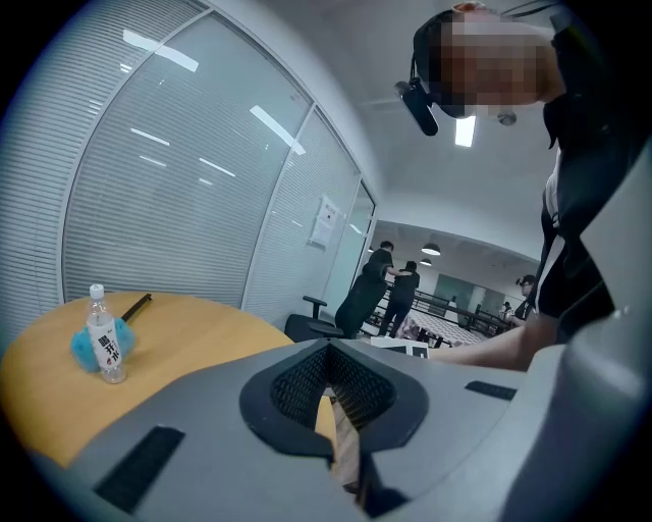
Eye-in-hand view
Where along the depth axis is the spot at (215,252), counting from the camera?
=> Estimated at 79.2 cm.
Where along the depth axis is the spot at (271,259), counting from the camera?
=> Estimated at 114.6 cm.
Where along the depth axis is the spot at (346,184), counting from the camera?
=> Estimated at 172.1 cm.
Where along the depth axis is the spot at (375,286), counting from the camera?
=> Estimated at 115.7 cm.
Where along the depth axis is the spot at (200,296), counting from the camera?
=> Estimated at 75.9 cm.
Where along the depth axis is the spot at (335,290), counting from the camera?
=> Estimated at 219.2 cm.
